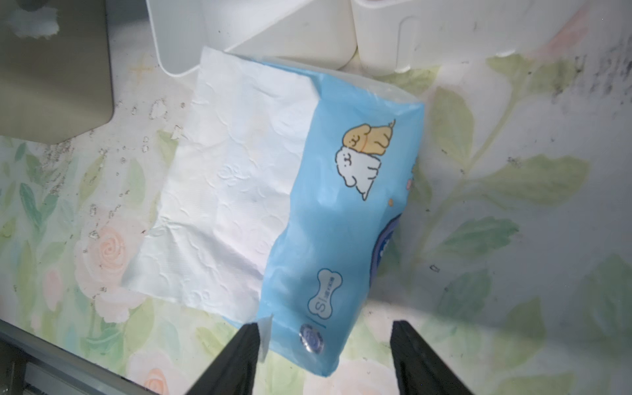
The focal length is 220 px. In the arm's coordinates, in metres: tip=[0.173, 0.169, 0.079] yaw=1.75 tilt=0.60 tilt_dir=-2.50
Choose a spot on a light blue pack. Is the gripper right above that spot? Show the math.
Light blue pack: at (354, 178)
Going straight down, the gripper lands at: (326, 321)
Error right in the picture: about 0.013 m
Error up in the picture: about 0.062 m
Picture right, in the arm's axes = (cos(yaw), sin(yaw)) = (cos(1.75), sin(1.75)) = (-0.178, 0.984)
Picture up, in the arm's axes = (-sin(yaw), cos(yaw)) = (-0.984, -0.178)
Move = error right * picture right + error up * picture up = 0.013 * (-0.178, 0.984) + 0.062 * (-0.984, -0.178) = (-0.063, 0.002) m
New position = tip + move = (0.173, 0.169) + (-0.063, 0.002) = (0.110, 0.171) m
Length of the move = sqrt((-0.063)^2 + 0.002^2) = 0.063 m
Lined up (within 0.02 m)? 0.063 >= 0.02, so no
